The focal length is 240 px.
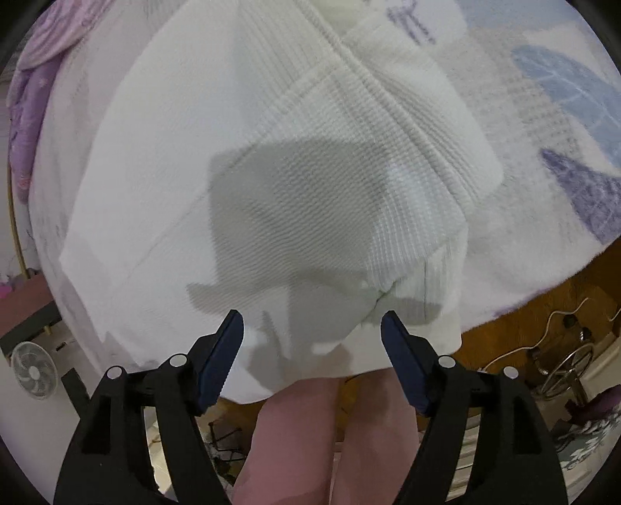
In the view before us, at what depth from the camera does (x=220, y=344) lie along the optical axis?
9.1 cm

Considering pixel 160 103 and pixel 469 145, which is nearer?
pixel 469 145

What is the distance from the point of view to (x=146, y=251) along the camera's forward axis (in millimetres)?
191

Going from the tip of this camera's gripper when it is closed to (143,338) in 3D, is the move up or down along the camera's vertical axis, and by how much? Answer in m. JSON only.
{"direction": "down", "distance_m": 0.069}

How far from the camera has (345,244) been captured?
133 millimetres

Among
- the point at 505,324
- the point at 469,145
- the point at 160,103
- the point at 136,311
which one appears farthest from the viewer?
the point at 505,324

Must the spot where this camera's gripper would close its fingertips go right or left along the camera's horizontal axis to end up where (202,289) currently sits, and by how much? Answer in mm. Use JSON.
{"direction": "left", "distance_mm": 86}

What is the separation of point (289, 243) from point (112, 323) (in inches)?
13.65

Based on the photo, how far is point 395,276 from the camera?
0.13 m

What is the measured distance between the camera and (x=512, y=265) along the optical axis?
0.364ft

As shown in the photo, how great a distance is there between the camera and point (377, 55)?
0.09 m

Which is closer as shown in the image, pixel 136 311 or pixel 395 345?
pixel 395 345

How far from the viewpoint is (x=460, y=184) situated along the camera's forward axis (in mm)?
103

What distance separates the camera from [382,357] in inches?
6.22

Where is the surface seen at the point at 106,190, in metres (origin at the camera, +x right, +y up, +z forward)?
(-0.229, 0.074, 0.193)

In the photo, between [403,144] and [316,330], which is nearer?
[403,144]

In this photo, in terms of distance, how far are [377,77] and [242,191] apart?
0.10 metres

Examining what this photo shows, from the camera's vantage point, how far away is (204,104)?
0.13 metres

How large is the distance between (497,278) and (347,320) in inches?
4.10

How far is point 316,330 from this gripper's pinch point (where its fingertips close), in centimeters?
3.4

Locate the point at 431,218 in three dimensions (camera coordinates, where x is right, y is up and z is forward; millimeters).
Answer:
(63, 19, 112)

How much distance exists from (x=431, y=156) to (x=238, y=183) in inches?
4.48

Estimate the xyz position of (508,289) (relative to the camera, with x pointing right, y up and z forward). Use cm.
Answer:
(13.3, -2.2, 11.9)

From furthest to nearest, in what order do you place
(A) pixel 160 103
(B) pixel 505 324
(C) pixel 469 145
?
(B) pixel 505 324
(A) pixel 160 103
(C) pixel 469 145

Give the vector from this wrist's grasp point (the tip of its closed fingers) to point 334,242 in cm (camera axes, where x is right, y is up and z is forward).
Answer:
(1.3, 4.4, 0.5)

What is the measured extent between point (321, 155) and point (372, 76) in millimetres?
54

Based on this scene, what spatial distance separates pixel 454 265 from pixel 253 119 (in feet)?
0.48
